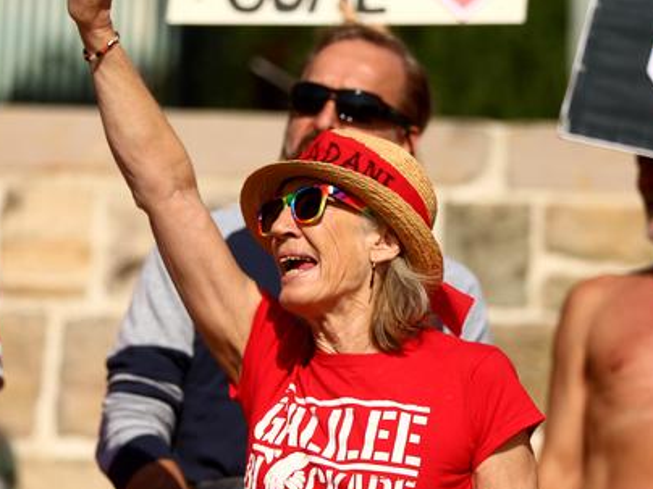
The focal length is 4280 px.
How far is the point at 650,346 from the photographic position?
10.7m

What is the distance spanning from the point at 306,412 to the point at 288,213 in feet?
1.46

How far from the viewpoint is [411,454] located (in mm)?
7924

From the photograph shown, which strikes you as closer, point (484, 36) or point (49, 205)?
point (49, 205)

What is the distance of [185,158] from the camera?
338 inches

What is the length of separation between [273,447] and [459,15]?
8.77 feet

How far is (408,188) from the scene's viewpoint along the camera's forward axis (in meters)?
8.35

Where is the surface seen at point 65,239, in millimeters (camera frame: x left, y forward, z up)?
(858, 14072, 16)

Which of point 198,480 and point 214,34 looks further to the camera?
point 214,34

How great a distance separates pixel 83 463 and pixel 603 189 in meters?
1.90

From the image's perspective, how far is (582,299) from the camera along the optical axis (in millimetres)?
11240

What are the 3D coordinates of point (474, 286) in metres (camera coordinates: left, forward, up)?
(-0.35, 10.12, -0.10)

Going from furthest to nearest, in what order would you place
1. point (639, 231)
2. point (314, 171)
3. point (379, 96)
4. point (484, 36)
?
point (484, 36), point (639, 231), point (379, 96), point (314, 171)

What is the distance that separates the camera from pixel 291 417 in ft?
26.7

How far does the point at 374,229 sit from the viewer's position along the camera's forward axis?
27.5 ft

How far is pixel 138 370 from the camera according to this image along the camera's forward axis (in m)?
9.73

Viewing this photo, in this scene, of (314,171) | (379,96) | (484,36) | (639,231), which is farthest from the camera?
(484,36)

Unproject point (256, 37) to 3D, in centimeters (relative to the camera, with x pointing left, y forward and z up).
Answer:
(27, 1665, 80)

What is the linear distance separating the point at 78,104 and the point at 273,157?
164 cm

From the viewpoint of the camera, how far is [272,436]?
8.12 metres

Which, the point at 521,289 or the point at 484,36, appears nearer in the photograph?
the point at 521,289

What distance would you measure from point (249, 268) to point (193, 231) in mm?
1342

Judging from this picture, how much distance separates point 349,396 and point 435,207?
661 mm
